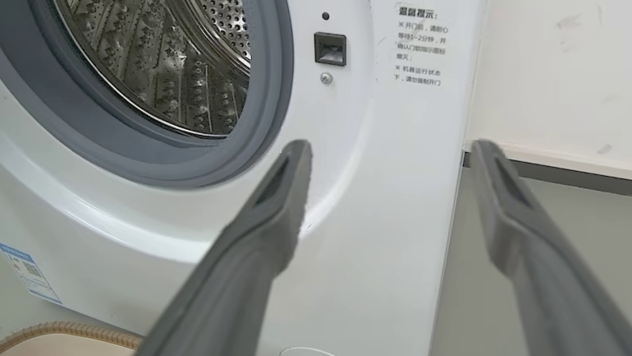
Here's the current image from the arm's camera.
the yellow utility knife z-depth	not in view
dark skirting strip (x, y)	(625, 185)
